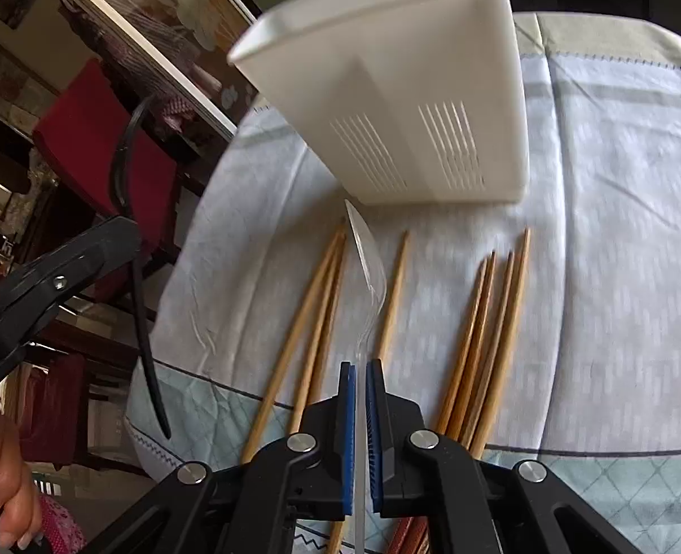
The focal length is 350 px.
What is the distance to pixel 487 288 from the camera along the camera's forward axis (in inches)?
7.94

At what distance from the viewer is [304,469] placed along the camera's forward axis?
0.073 metres

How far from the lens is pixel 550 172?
0.209m

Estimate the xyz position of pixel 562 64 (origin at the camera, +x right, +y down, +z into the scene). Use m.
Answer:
(0.210, -0.208, 0.237)

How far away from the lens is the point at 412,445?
0.245ft

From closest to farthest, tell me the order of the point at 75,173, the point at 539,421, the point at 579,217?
the point at 539,421 → the point at 579,217 → the point at 75,173

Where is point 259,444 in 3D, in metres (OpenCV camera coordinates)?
(-0.062, 0.125, 0.235)

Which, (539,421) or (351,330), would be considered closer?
(539,421)

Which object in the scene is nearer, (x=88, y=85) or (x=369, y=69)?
(x=369, y=69)

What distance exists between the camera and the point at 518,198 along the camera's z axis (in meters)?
0.209

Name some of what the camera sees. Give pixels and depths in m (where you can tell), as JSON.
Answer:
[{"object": "holder", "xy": [414, 87], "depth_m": 0.147}, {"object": "clear plastic spoon", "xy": [370, 268]}, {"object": "red chair", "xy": [92, 144], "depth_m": 0.764}]

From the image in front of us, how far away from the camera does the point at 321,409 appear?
9.6 centimetres

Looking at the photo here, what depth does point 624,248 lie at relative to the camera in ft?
0.542

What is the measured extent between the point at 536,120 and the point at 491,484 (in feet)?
0.890

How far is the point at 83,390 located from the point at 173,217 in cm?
78.7

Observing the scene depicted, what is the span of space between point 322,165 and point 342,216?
0.074 meters

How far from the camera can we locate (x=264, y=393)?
251 mm

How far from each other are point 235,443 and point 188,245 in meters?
0.235
